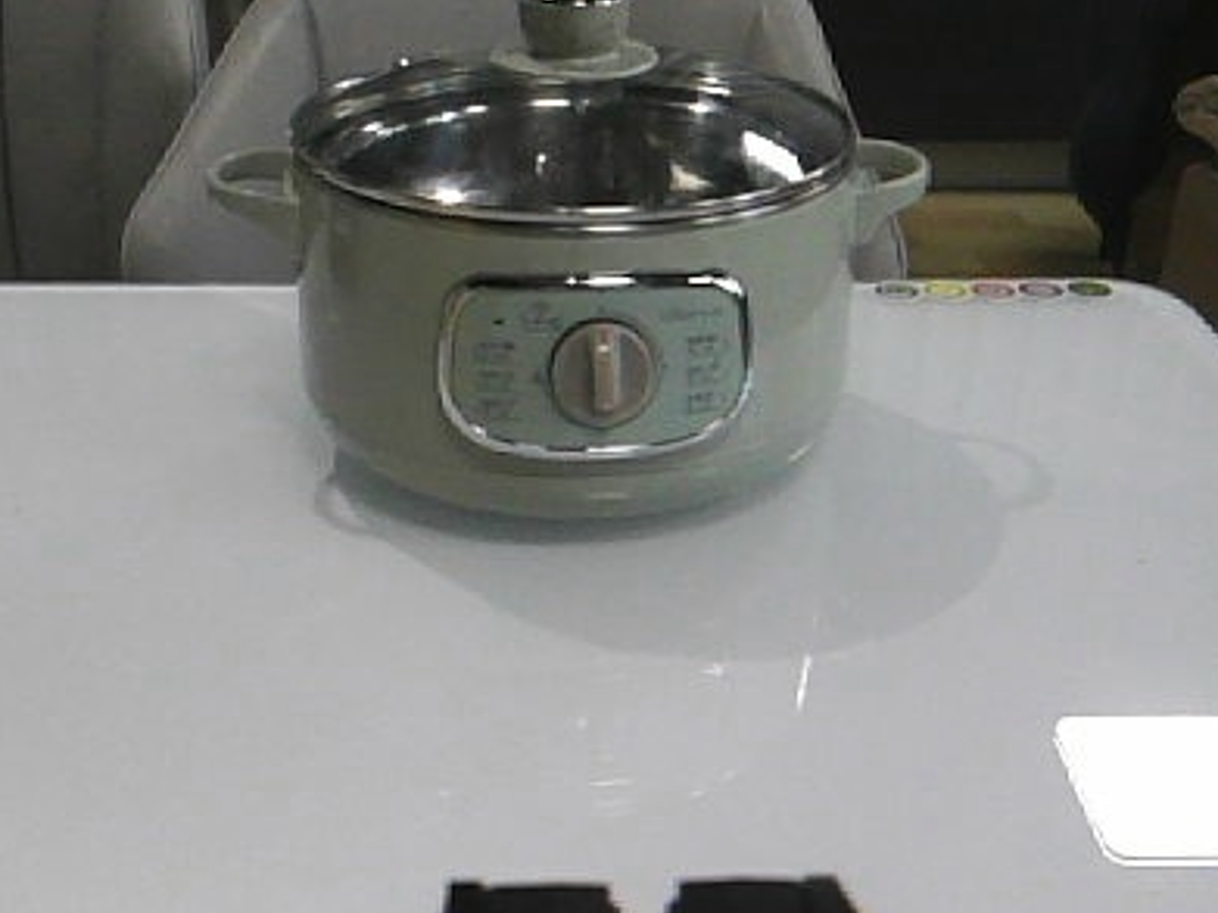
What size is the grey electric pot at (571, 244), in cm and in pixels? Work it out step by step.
Real span: about 25.5 cm
Edge pixels: (315, 402), (853, 126)
Apparent span = sqrt((853 - 315)^2 + (402 - 126)^2) = 605 px
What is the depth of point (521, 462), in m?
0.60
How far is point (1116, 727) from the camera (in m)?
0.54
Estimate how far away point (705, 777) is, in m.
0.51
